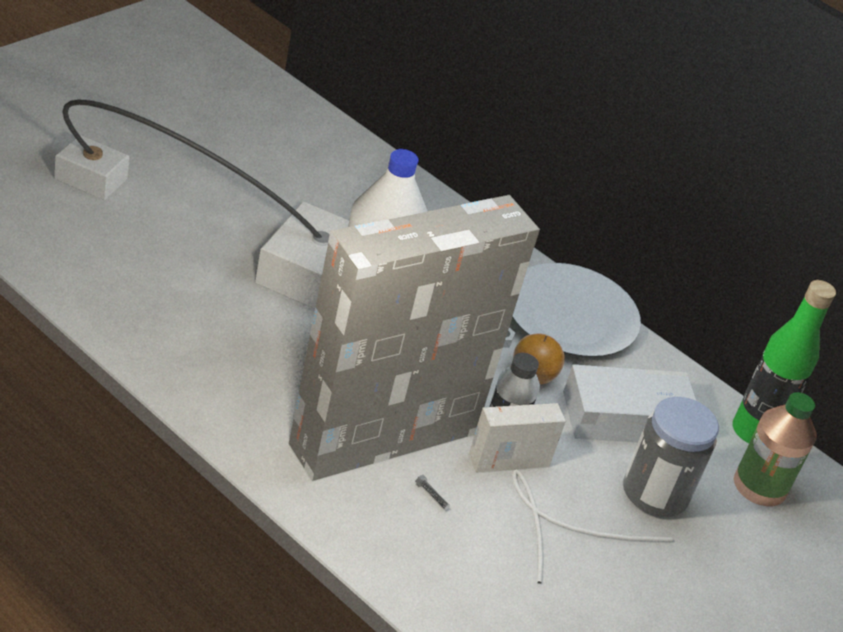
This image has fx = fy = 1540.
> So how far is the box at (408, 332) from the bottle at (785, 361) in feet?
Approx. 1.6 feet
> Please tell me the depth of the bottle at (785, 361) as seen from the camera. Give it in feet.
Approx. 5.9 feet
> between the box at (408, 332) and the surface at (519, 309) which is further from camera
The surface at (519, 309)
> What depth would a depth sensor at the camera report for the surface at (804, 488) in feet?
Approx. 6.0 feet
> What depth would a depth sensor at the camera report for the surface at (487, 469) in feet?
Approx. 5.8 feet
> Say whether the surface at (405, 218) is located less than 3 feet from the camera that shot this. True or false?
False
